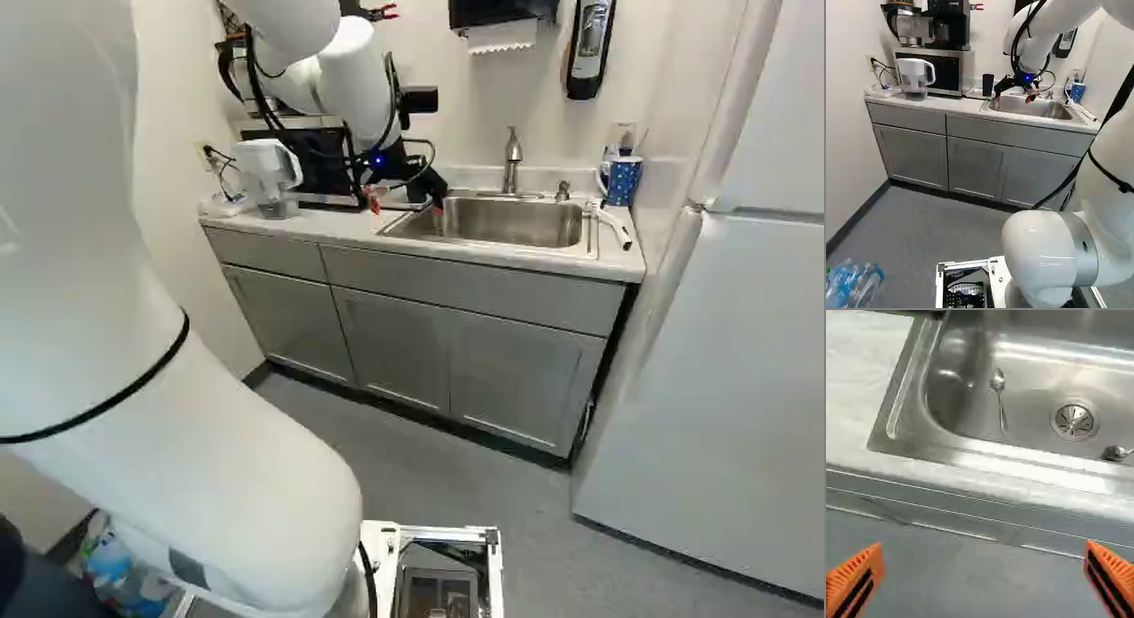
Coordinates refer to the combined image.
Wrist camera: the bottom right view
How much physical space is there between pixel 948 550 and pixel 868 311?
959 millimetres

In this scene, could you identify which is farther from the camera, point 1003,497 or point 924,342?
point 924,342

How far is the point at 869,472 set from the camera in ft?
1.125

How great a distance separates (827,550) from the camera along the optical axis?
1164 mm

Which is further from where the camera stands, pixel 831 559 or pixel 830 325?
pixel 831 559

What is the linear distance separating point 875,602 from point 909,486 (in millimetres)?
1004

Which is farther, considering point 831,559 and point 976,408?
point 831,559

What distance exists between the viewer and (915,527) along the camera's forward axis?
1.187 m

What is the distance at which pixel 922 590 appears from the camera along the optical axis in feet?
3.576

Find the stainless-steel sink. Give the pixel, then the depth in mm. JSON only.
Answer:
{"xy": [1111, 324], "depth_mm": 582}

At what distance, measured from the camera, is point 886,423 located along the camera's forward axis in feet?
1.172

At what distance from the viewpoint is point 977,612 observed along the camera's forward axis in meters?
1.050

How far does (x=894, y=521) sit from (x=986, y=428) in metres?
0.812

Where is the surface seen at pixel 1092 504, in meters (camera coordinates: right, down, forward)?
(0.136, 0.050, 0.306)

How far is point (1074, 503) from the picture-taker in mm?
308

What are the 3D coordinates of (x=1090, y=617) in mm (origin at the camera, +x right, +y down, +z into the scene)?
(470, 653, 1022)

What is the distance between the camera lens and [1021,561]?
1114 mm

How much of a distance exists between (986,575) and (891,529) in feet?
1.615
